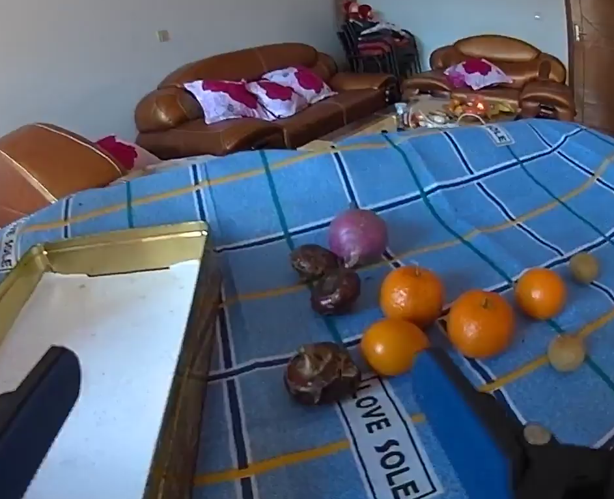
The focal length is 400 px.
What depth does the camera see the point at x=236, y=111 at?
(1) 2.3 m
(2) 1.1 m
(3) 4.9 m
1
Which is closer to the camera if you compare the point at x=523, y=9 and the point at x=11, y=357?
(1) the point at x=523, y=9
(2) the point at x=11, y=357
2
Compute the depth of the point at x=409, y=435 in camera coordinates.
(1) 0.2 m
(2) 0.1 m
1
How far apart, point to point, are the point at x=439, y=109 and the point at x=523, y=9?
(1) 2.4 m
(2) 1.2 m
(3) 0.6 m
1
Estimate how far the point at x=549, y=13 lies from the point at x=236, y=111 in the physical scene.
(1) 1.7 m
(2) 3.3 m
2
Would the point at x=439, y=109 be farther from the viewpoint than the point at x=180, y=17?
(1) Yes
(2) No
2
